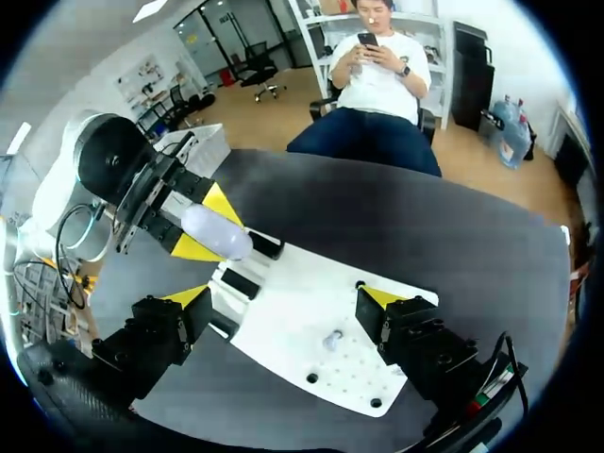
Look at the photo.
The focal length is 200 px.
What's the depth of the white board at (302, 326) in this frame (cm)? 21.0
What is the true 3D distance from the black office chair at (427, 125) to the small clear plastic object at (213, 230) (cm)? 84.3
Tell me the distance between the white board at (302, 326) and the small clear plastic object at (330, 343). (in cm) 5.2
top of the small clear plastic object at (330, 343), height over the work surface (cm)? 3.7
